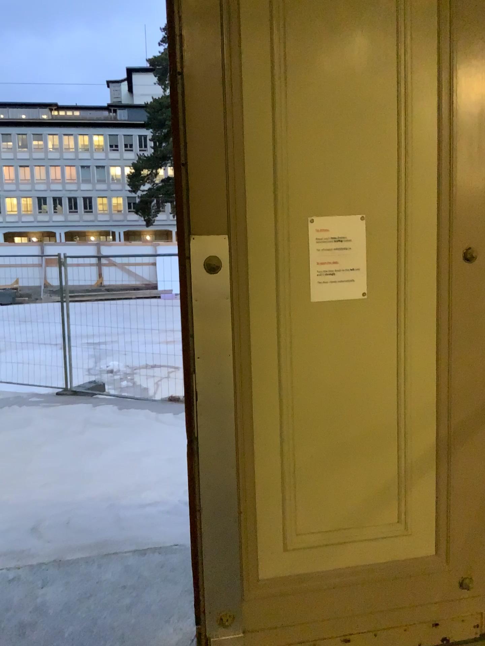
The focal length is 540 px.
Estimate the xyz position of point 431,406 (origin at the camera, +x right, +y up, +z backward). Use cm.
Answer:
(71, -34, -200)

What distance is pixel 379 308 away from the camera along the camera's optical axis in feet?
6.37

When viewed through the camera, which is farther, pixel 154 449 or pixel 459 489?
pixel 154 449

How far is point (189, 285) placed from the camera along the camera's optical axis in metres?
1.84

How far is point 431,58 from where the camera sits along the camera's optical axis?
6.15ft

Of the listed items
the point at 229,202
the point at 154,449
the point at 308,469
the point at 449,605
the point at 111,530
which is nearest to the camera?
the point at 229,202

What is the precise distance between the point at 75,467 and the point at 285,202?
313 centimetres

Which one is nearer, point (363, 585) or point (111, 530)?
point (363, 585)

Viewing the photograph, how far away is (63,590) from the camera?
2.44 meters

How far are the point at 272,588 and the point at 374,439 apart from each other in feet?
2.15

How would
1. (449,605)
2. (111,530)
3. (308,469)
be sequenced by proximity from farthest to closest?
1. (111,530)
2. (449,605)
3. (308,469)

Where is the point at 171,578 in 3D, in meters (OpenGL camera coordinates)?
(-0.32, -1.22, -2.50)

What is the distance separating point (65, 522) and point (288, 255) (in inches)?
89.8

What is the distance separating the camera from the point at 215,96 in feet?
5.76

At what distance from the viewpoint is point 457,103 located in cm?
190

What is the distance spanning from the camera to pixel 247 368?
1864 mm

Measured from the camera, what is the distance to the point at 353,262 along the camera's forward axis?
6.26ft

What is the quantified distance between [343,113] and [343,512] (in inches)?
56.4

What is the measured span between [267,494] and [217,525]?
0.21 metres

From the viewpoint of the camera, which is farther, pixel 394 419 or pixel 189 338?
pixel 394 419

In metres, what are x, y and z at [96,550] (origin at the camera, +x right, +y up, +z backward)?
(-0.76, -1.22, -2.80)

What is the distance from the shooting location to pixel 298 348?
1.89 m

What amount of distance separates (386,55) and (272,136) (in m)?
0.50
